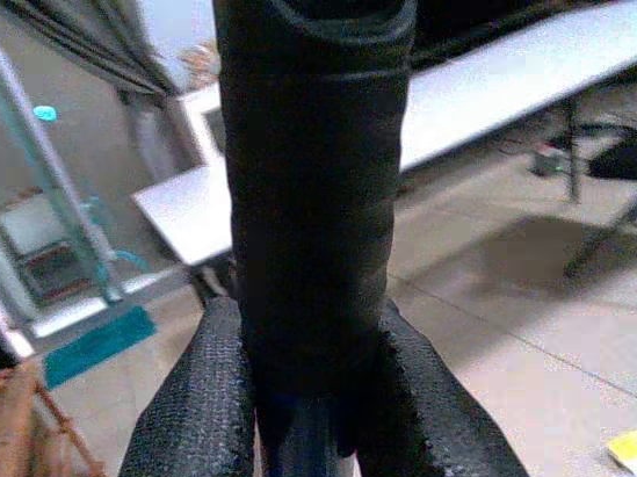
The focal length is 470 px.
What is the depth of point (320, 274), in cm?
6.1
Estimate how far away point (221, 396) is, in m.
0.06
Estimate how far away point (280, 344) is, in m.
0.07
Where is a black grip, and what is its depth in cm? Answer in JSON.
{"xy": [316, 87], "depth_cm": 5.3}
